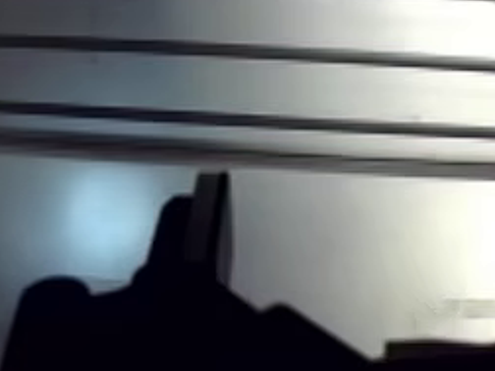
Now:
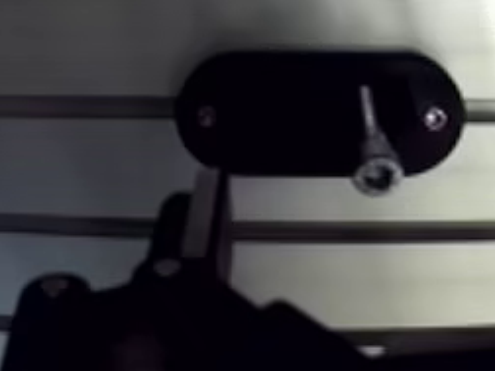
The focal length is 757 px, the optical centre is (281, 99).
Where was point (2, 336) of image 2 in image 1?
[231, 61]
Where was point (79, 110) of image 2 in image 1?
out of view
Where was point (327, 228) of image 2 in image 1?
out of view
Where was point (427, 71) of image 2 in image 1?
out of view
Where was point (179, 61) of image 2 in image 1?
out of view
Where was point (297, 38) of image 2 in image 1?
out of view
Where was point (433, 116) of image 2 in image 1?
out of view
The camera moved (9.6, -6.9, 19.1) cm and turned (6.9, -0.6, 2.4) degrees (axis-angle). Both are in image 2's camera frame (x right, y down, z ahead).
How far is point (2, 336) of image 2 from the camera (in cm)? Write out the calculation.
Same point in image 1: (231, 61)
Lens distortion: too large to triangulate
Estimated depth ≈ 30.8 cm
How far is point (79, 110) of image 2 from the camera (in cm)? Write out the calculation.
Same point in image 1: out of view, so can't triangulate
Estimated depth ≈ 28.4 cm
